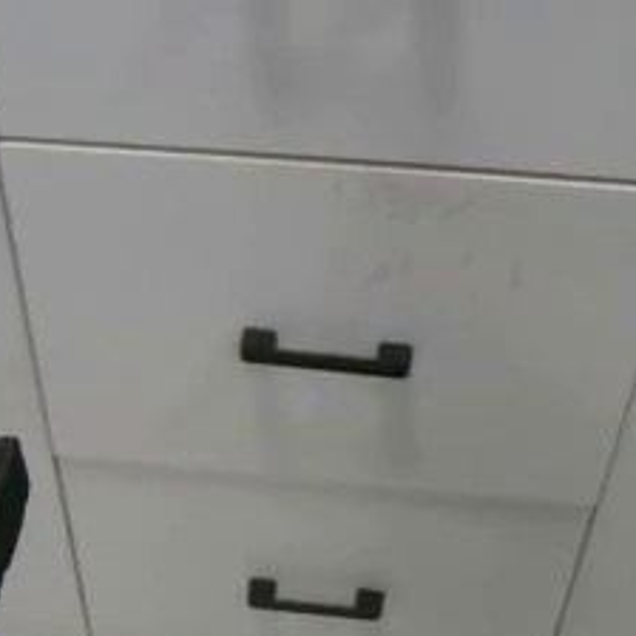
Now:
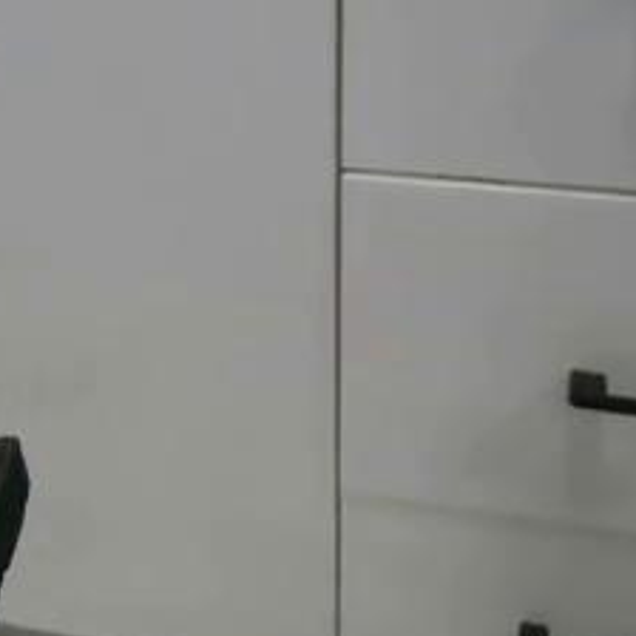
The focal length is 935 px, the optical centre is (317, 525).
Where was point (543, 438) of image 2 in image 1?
[231, 395]
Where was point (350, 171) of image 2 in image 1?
[5, 139]
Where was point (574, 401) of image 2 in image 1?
[248, 357]
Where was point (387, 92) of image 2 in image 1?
[22, 63]
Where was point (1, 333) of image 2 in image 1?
out of view
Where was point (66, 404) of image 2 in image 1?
out of view
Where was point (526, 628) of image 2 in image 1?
[256, 583]
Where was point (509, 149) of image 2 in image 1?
[145, 116]
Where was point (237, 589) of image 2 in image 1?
out of view
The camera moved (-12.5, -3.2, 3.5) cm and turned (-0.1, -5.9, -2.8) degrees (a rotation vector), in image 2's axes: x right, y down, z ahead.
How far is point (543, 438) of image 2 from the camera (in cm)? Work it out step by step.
In image 1: (231, 395)
Lens distortion: small
Without the rotation = (231, 395) rotated by (0.1, 5.9, 2.8) degrees = (334, 392)
Disparity in x = 334 − 543 = -209 px
Pixels from centre = 334 − 317 = 17 px
Depth = (focal length × move right − pixels from centre × move ahead) ÷ disparity = (935 × (-12.5) − 17 × 3.5) ÷ (-209) = (-11687.5 − 59.5) ÷ (-209) = -11747 ÷ (-209) = 56.2 cm
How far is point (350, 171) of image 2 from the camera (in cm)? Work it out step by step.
In image 1: (5, 139)
Lens distortion: small
Without the rotation = (5, 139) rotated by (0.1, 5.9, 2.8) degrees = (127, 136)
Disparity in x = 127 − 350 = -223 px
Pixels from centre = 127 − 317 = -190 px
Depth = (focal length × move right − pixels from centre × move ahead) ÷ disparity = (935 × (-12.5) − (-190) × 3.5) ÷ (-223) = (-11687.5 − (-665)) ÷ (-223) = -11022.5 ÷ (-223) = 49.4 cm
